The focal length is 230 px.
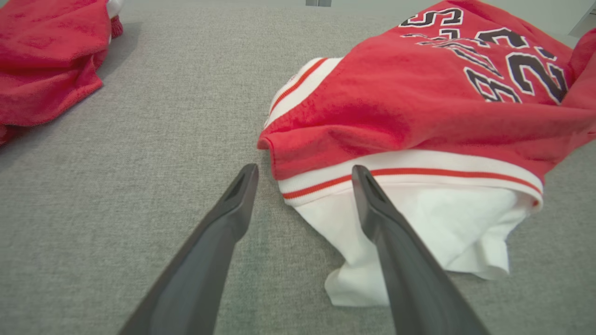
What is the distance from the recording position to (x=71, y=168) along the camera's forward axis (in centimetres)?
13.2

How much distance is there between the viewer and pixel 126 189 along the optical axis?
0.128m

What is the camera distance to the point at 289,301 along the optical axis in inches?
4.19

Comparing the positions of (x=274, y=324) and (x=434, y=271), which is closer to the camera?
(x=434, y=271)

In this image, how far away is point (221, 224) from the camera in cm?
7.3

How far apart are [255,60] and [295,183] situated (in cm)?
14.5

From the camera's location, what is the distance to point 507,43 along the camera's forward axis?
0.662 ft

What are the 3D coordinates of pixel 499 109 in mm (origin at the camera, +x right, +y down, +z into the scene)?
(110, -28, 120)

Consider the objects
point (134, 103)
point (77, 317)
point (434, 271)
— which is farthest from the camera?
point (134, 103)

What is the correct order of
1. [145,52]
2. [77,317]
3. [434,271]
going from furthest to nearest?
1. [145,52]
2. [77,317]
3. [434,271]

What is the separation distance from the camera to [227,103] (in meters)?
0.172

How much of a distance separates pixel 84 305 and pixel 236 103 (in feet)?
0.471

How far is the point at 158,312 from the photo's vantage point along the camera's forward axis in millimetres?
51

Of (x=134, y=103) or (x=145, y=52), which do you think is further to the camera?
(x=145, y=52)

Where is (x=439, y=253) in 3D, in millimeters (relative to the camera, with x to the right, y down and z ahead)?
(64, 42, 99)

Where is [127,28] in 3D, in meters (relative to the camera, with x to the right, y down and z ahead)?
(-0.192, -0.150, 0.249)

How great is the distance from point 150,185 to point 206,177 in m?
0.031

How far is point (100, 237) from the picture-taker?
0.371ft

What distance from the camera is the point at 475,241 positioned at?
0.109 metres

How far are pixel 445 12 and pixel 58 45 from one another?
1.107 feet

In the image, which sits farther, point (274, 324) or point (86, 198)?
point (86, 198)

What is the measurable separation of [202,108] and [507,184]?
0.197m

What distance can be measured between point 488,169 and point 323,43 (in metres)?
0.195
